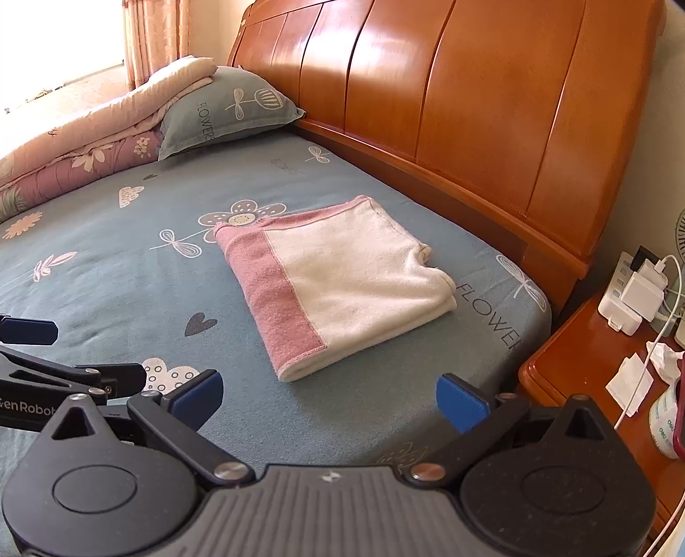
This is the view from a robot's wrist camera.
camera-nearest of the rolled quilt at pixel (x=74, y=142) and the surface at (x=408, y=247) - The surface at (x=408, y=247).
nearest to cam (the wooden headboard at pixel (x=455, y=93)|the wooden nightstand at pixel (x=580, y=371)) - The wooden nightstand.
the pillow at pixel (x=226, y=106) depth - 0.828 meters.
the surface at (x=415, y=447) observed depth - 0.270 meters.
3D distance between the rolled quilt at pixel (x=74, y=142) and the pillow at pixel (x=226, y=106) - 0.511 meters.
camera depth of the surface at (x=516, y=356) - 0.338 meters.
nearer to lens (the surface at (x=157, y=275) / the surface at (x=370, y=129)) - The surface at (x=157, y=275).
